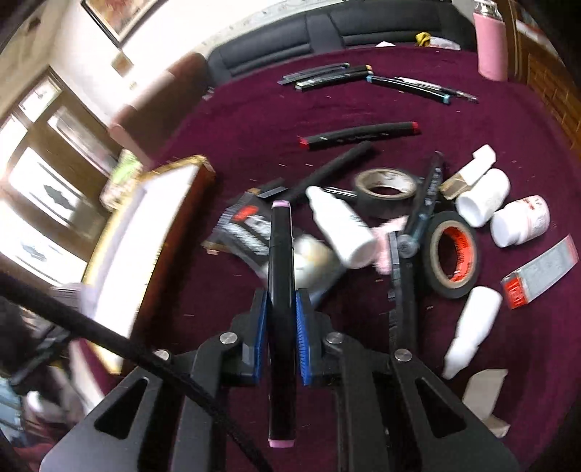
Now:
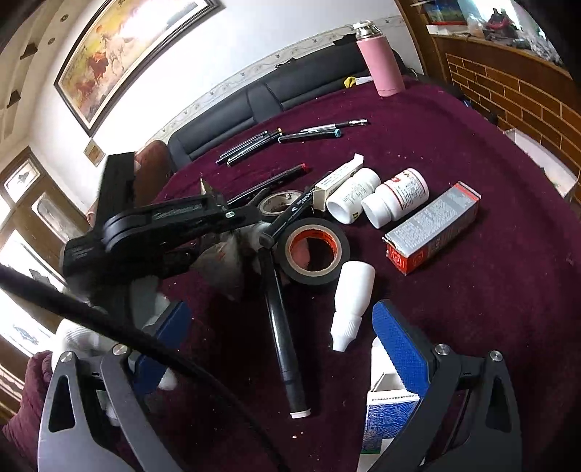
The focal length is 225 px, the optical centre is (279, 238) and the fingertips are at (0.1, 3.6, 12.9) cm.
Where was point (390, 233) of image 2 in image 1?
[522, 270]
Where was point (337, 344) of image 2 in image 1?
[448, 369]
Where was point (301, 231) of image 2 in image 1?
[446, 227]
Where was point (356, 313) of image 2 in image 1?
[476, 343]
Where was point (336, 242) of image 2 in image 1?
[471, 253]
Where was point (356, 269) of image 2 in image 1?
[488, 299]
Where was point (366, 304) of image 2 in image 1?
[485, 336]
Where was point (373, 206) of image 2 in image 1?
[510, 229]
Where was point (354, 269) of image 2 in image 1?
[486, 298]
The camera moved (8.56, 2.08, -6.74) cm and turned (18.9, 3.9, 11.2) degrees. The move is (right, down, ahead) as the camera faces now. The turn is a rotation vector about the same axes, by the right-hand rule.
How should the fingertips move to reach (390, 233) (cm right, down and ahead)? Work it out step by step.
Same point in image 1: (522, 270)
Lens distortion: too large to triangulate
Estimated depth ~ 15.7 cm
Right of the camera ~ 8.5 cm
Down from the camera ~ -0.4 cm
Offset = (right, down, depth) - fingertips = (8.5, -0.4, 15.7) - (0.1, 3.6, 12.9) = (8.4, -4.0, 2.8) cm
Between the fingers? no
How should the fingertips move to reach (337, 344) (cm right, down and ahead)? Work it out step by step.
Same point in image 1: (448, 369)
Lens distortion: too large to triangulate
Estimated depth ~ 14.2 cm
Right of the camera ~ 4.1 cm
Down from the camera ~ 7.4 cm
Offset = (right, down, depth) - fingertips = (4.1, 7.4, 14.2) - (0.1, 3.6, 12.9) = (4.0, 3.8, 1.3) cm
Between the fingers? no
